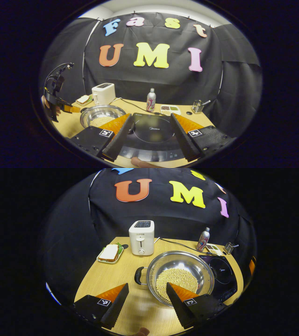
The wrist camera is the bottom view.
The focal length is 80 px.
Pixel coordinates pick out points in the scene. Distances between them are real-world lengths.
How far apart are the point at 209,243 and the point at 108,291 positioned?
0.711 m

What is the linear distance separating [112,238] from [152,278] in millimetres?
593

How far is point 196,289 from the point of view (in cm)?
21.9

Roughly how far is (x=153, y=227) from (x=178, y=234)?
366 millimetres

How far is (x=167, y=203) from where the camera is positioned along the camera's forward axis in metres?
0.447

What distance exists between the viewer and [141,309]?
7.01 inches

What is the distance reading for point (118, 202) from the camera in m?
0.432

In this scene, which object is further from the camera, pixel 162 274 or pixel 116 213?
pixel 116 213

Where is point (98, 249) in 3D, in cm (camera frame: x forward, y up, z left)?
(59.1, 5.4, 48.1)

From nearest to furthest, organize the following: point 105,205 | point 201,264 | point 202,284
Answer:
point 202,284, point 201,264, point 105,205

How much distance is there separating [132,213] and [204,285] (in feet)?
2.271

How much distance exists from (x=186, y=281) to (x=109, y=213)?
74.6 cm

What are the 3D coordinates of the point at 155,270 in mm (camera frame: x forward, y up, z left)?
(276, -73, -24)

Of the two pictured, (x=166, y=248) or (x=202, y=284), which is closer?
(x=202, y=284)

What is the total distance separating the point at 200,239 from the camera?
1.267 ft

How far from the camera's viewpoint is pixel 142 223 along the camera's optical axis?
1.331ft

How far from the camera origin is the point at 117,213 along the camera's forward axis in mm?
497

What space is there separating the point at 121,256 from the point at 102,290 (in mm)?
227

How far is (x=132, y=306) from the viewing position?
185 mm

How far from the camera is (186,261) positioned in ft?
0.987

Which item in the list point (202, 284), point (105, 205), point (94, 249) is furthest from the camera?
point (94, 249)

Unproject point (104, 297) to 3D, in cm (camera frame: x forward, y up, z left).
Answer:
(7.5, -7.2, 6.4)

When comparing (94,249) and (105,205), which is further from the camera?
(94,249)
